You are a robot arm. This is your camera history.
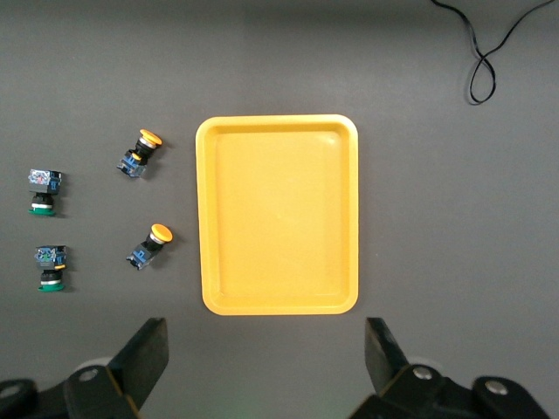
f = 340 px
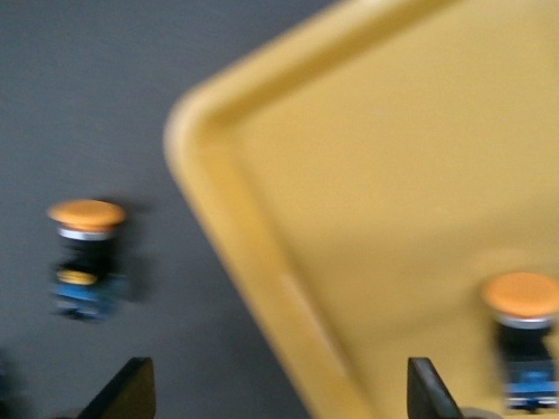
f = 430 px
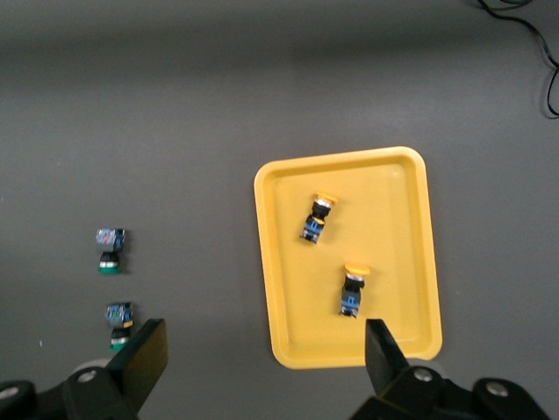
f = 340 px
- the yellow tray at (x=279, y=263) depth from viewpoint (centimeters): 57
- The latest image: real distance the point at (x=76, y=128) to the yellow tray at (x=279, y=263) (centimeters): 44
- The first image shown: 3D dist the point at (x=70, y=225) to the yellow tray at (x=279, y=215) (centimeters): 38
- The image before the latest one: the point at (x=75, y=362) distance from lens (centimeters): 35
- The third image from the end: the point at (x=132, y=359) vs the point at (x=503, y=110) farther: point at (x=503, y=110)
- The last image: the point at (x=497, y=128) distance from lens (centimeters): 52
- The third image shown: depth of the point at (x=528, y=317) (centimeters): 52
